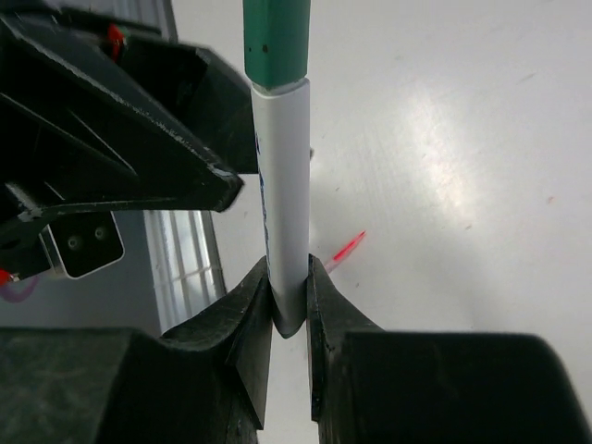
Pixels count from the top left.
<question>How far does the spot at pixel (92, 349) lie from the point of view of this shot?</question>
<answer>0.034 m.</answer>
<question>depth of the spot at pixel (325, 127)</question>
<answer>0.432 m.</answer>
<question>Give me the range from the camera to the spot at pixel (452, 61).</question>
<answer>0.392 m.</answer>
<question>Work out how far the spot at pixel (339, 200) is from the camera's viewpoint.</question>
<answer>0.413 m.</answer>
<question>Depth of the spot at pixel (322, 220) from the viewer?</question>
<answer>0.416 m.</answer>
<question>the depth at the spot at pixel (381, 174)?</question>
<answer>0.401 m.</answer>
